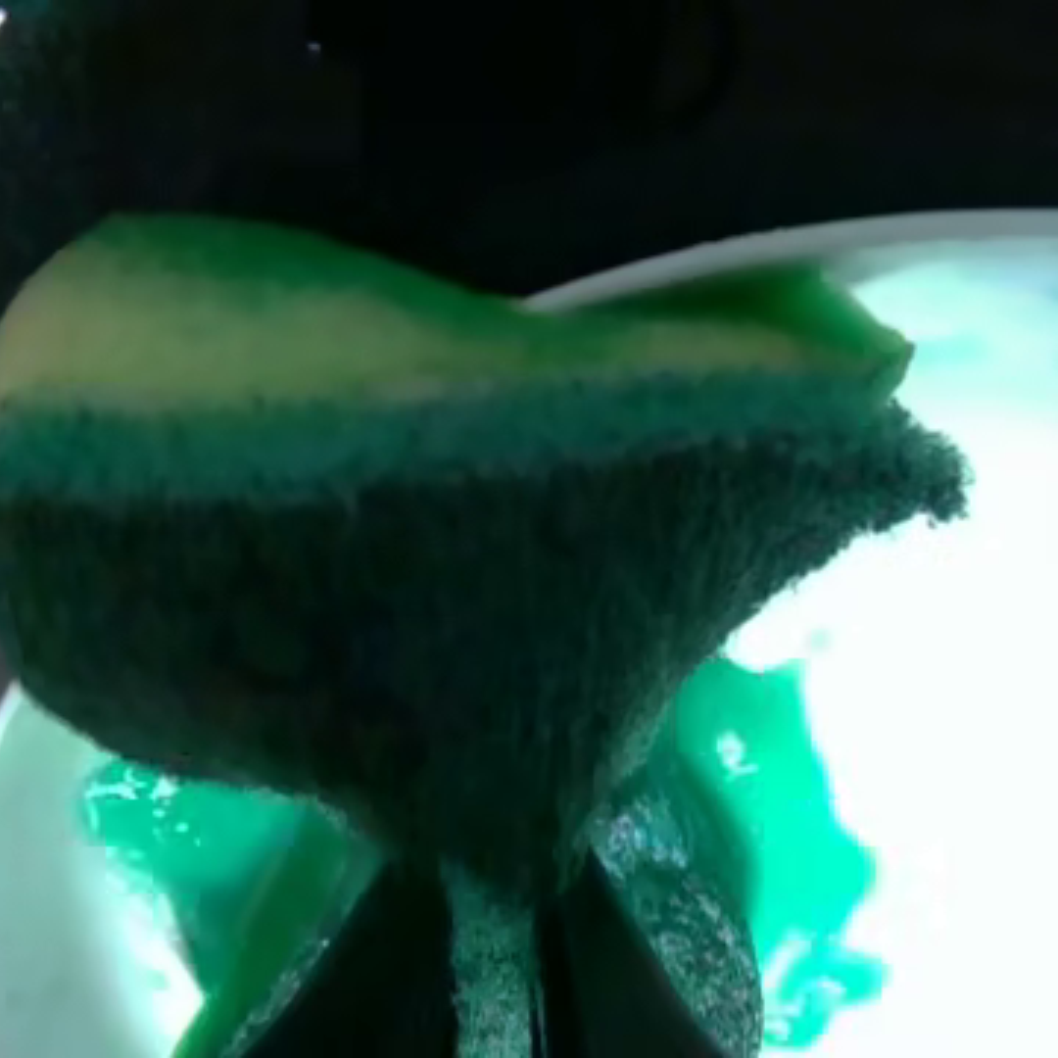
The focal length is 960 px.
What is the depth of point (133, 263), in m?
0.079
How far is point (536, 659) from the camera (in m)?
0.078
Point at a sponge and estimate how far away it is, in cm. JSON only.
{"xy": [421, 559], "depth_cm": 7.5}
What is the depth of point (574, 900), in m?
0.074
